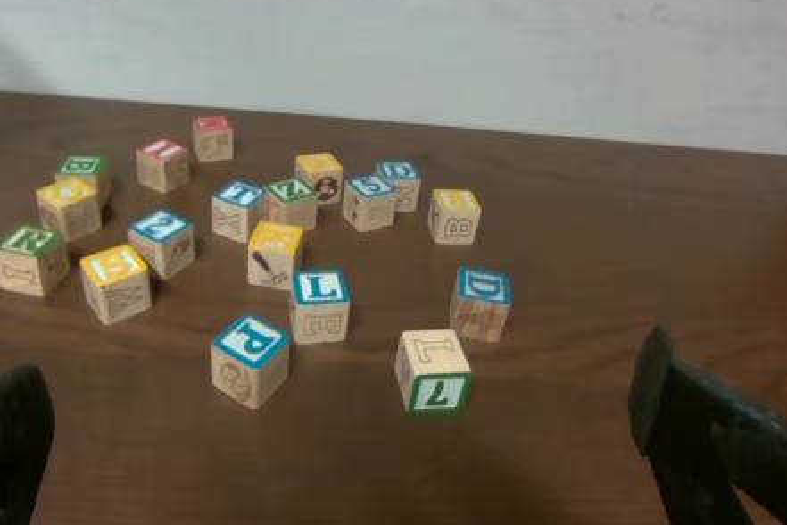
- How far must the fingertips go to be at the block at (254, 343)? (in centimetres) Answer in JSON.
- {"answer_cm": 19.8}
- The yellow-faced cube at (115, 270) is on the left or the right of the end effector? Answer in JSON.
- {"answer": "left"}
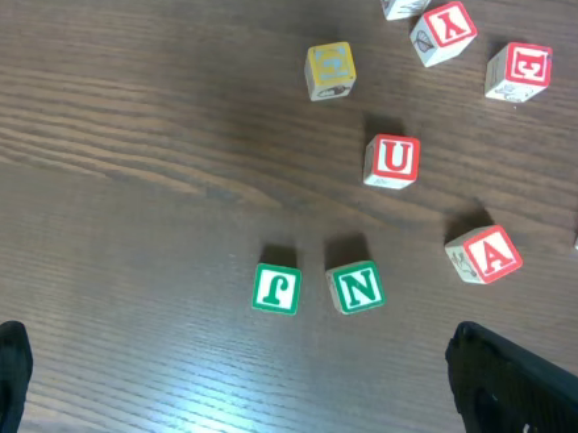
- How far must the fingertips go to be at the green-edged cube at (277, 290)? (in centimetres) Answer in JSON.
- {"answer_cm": 19.6}
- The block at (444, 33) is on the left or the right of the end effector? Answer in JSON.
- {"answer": "right"}
